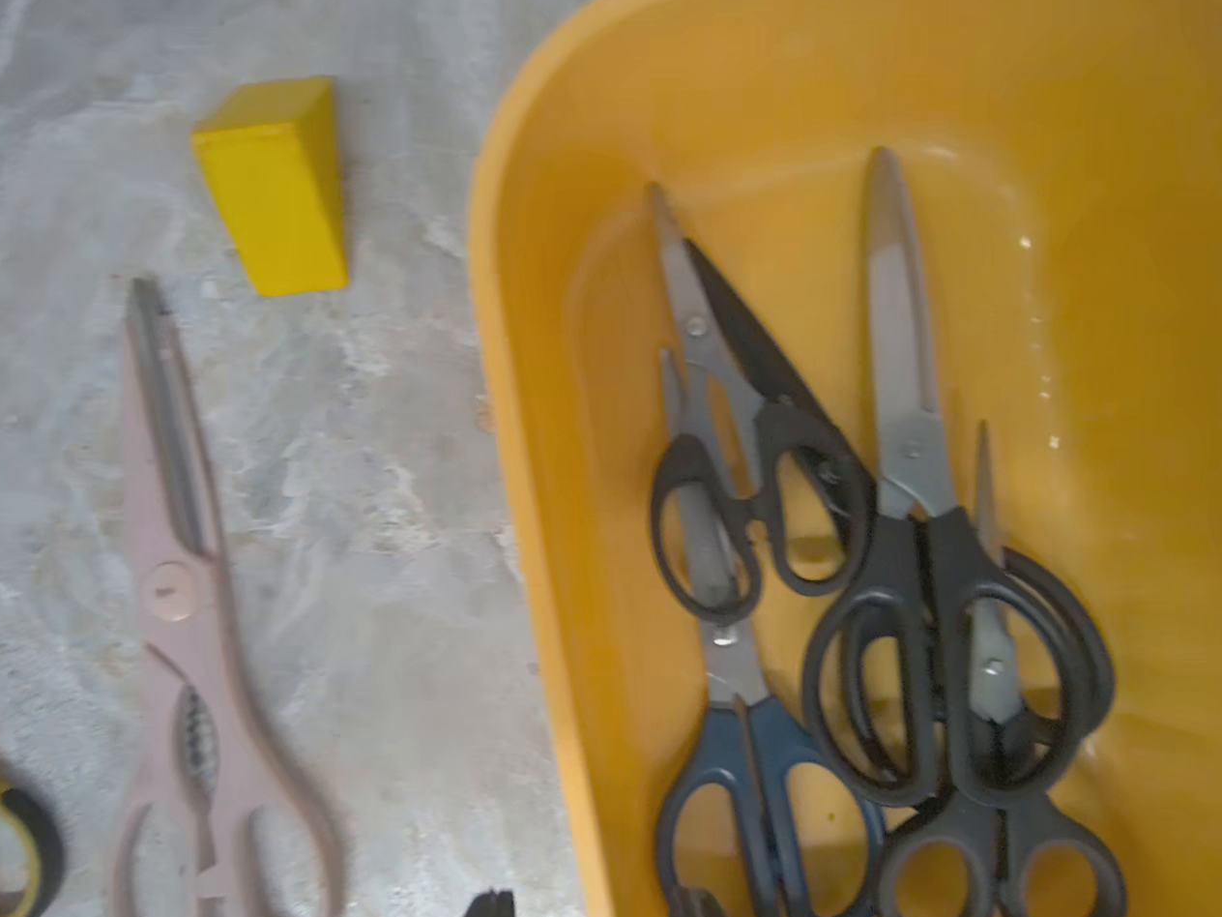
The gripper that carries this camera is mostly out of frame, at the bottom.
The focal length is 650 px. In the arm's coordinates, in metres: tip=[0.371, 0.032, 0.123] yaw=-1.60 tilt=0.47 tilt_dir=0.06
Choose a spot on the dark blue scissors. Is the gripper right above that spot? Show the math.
Dark blue scissors: pixel (750, 741)
Spot straight below the gripper: (611, 779)
Error right in the image ≈ 0.041 m
Error up in the image ≈ -0.006 m (measured in the arm's xy plane; from this camera angle, the point appears above the landing spot)
Image right, in the arm's axes = (cos(yaw), sin(yaw)) = (cos(-1.60), sin(-1.60)) = (-0.029, -1.000)
Image up, in the arm's axes = (-sin(yaw), cos(yaw)) = (1.000, -0.029)
Move = error right * image right + error up * image up = 0.041 * (-0.029, -1.000) + (-0.006) * (1.000, -0.029) = (-0.007, -0.041) m
New position = tip + move = (0.371, 0.032) + (-0.007, -0.041) = (0.364, -0.009) m
Distance to move = sqrt((-0.007)^2 + (-0.041)^2) = 0.042 m
Lined up (within 0.02 m)? 0.042 >= 0.02, so no
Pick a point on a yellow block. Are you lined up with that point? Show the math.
Yellow block: pixel (267, 136)
Spot straight below the gripper: (611, 779)
Error right in the image ≈ -0.096 m
Error up in the image ≈ 0.151 m
Image right, in the arm's axes = (cos(yaw), sin(yaw)) = (cos(-1.60), sin(-1.60)) = (-0.029, -1.000)
Image up, in the arm's axes = (-sin(yaw), cos(yaw)) = (1.000, -0.029)
Move = error right * image right + error up * image up = -0.096 * (-0.029, -1.000) + 0.151 * (1.000, -0.029) = (0.154, 0.092) m
New position = tip + move = (0.371, 0.032) + (0.154, 0.092) = (0.525, 0.124) m
Distance to move = sqrt(0.154^2 + 0.092^2) = 0.179 m
Lined up (within 0.02 m)? 0.179 >= 0.02, so no
